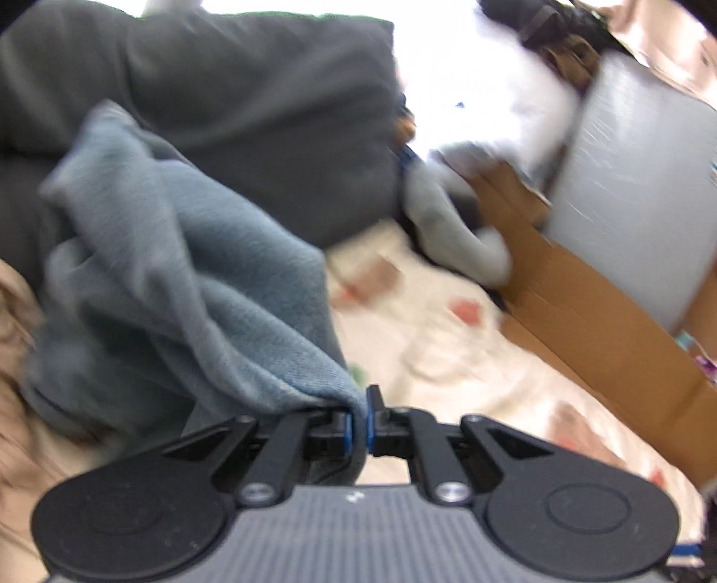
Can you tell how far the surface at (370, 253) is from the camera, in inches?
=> 22.5 in
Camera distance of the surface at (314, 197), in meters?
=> 0.482 m
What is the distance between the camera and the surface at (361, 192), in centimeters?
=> 53.7 cm
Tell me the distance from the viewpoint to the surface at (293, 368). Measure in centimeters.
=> 10.8 cm
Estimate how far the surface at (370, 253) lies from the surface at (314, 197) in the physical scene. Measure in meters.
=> 0.144 m
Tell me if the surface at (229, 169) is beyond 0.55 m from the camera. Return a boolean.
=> false
